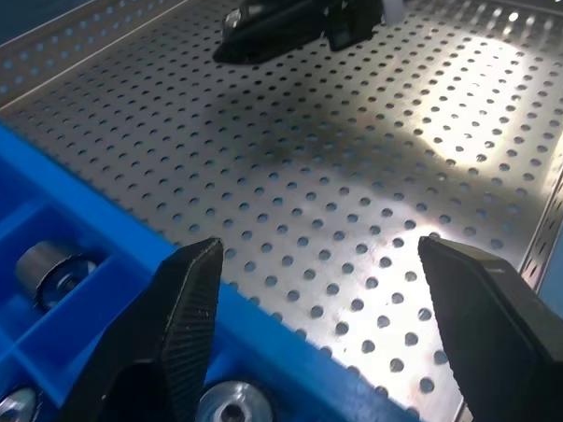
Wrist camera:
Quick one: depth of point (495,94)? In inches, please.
10.9 inches

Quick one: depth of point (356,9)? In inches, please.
8.6 inches

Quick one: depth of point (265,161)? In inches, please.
10.0 inches

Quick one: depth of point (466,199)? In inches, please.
8.7 inches

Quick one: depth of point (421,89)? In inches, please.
11.3 inches

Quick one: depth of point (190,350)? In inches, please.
2.9 inches

